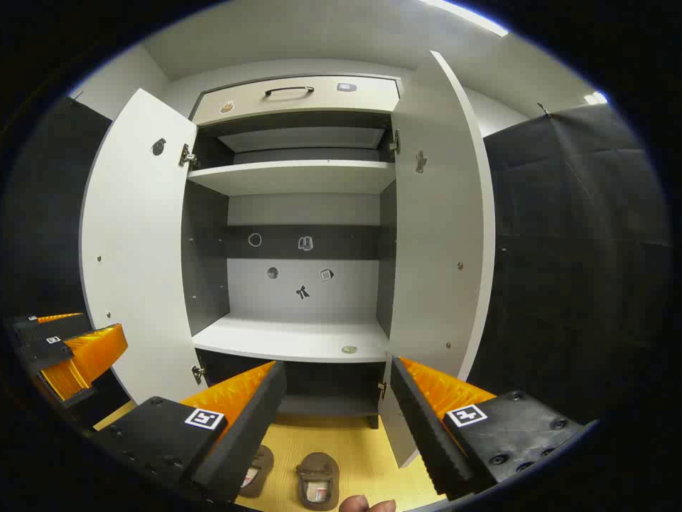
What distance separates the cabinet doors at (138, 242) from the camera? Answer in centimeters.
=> The camera is 26.4 cm from the cabinet doors at (138, 242).
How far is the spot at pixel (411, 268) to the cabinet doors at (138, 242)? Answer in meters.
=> approx 0.457 m
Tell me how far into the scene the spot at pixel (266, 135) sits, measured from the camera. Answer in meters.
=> About 0.526 m from the camera.
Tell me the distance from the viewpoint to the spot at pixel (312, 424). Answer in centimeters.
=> Roughly 48.2 cm.
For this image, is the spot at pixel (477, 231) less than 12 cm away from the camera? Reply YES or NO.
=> NO
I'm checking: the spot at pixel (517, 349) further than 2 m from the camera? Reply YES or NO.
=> NO
